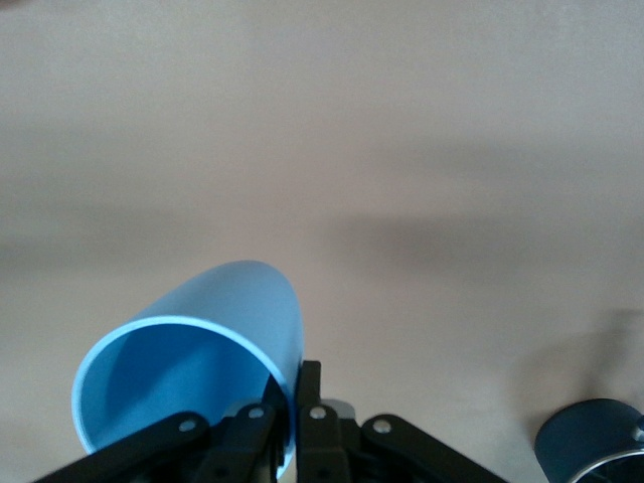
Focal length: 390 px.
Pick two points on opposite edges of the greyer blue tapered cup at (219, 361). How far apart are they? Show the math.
True span ≈ 7.0 cm
Endpoints: (92, 347), (298, 370)
Span in the image = sqrt((298 - 92)^2 + (370 - 347)^2) = 207 px
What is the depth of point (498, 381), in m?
0.526
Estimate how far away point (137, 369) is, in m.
0.169
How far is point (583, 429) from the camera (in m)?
0.503
